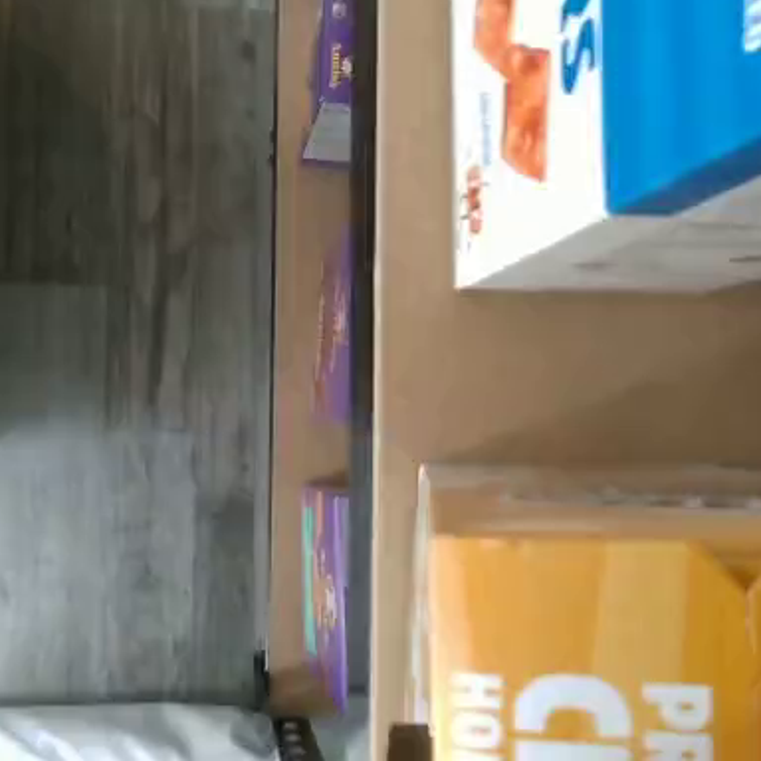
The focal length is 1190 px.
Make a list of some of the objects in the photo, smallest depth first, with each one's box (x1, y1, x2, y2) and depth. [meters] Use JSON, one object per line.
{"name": "purple chocolate box", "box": [301, 486, 349, 713], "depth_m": 0.804}
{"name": "purple chocolate box", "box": [313, 238, 353, 422], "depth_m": 0.832}

